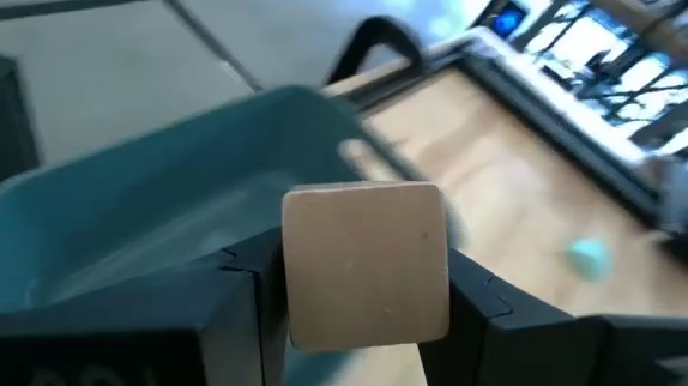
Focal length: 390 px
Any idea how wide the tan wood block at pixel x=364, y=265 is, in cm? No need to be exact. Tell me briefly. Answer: 3 cm, roughly.
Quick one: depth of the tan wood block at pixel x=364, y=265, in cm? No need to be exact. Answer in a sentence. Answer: It's roughly 7 cm from the lens.
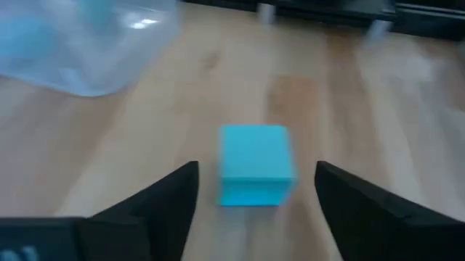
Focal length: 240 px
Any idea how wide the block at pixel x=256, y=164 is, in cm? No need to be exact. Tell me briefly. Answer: 3 cm, roughly.
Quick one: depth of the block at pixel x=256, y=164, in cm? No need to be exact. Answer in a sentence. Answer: It's roughly 10 cm from the lens.
